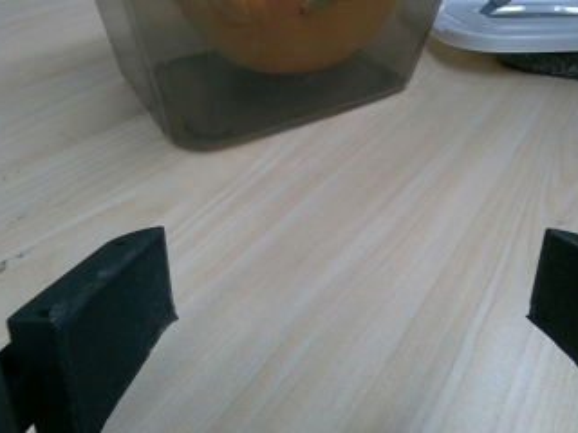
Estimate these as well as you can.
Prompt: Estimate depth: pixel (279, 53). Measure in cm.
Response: approx. 21.7 cm

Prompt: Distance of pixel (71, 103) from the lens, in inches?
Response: approx. 10.8 in

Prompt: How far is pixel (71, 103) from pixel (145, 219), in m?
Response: approx. 0.126 m

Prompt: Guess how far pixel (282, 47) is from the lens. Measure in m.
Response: approx. 0.216 m

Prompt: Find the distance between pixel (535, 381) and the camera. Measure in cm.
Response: approx. 15.3 cm

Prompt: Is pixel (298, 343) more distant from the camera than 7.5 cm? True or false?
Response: true

